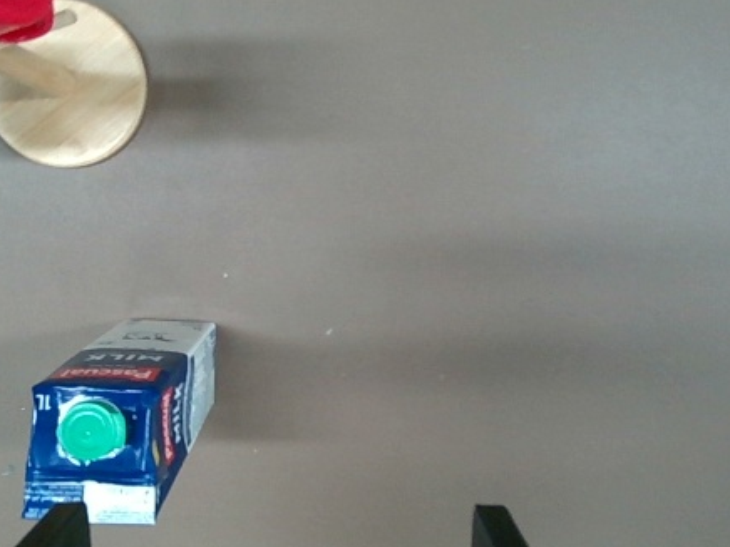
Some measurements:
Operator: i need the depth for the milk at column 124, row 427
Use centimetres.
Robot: 33.2 cm.
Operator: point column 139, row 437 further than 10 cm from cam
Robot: Yes.
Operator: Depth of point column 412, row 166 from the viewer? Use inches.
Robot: 20.7 in.
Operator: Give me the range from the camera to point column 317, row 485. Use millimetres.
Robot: 552 mm.
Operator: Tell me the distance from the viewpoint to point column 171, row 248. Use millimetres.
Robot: 517 mm.
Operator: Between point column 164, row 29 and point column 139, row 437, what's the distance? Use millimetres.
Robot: 321 mm.
